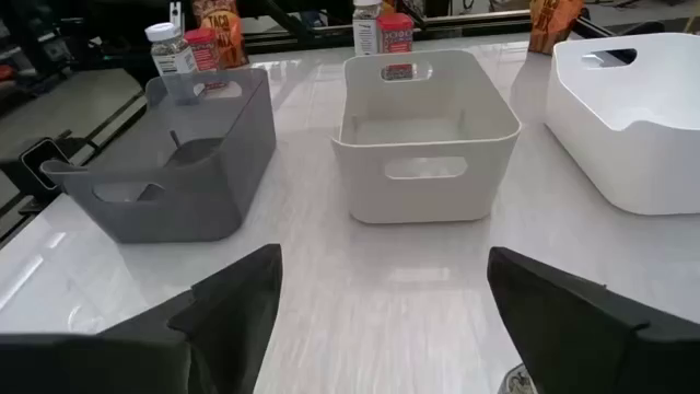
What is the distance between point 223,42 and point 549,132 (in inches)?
21.91

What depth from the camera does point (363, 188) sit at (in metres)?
0.28

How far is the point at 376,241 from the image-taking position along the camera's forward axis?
0.949 feet

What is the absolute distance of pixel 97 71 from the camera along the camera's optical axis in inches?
28.68

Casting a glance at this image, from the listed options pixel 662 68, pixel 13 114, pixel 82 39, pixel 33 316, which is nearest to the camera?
pixel 33 316

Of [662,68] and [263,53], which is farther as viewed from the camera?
[263,53]

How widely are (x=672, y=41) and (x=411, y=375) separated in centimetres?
42.1

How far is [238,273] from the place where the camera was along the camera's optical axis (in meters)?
0.08

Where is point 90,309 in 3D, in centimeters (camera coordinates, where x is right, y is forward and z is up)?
(-19.7, 26.0, -8.1)

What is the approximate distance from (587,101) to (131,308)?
496 mm

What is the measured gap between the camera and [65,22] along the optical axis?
2.278 feet

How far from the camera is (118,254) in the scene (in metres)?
0.30

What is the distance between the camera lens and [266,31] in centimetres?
78.1

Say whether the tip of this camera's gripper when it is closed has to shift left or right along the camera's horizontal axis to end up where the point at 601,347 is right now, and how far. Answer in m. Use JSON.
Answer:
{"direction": "right", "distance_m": 0.034}

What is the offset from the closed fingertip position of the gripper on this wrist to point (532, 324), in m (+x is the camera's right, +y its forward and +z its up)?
(0.032, -0.024, -0.012)

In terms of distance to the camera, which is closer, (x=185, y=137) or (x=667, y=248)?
(x=667, y=248)

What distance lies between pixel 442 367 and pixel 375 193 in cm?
13.0

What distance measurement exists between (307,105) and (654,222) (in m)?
0.41

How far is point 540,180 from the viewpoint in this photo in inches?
13.18

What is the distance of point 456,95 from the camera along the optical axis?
40.9 cm

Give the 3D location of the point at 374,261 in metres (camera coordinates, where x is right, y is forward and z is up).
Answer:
(0.013, 0.274, -0.047)

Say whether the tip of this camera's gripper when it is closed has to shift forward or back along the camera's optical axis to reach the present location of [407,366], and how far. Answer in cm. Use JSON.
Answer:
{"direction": "forward", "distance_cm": 9.9}

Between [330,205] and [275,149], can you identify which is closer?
[330,205]

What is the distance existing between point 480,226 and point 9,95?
2.686 feet

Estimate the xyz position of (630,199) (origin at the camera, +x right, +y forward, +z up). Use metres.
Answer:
(0.225, 0.290, 0.000)

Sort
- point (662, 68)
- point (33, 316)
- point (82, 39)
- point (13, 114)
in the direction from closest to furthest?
point (33, 316) → point (662, 68) → point (13, 114) → point (82, 39)

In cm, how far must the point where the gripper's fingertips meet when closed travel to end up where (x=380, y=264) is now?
16.4
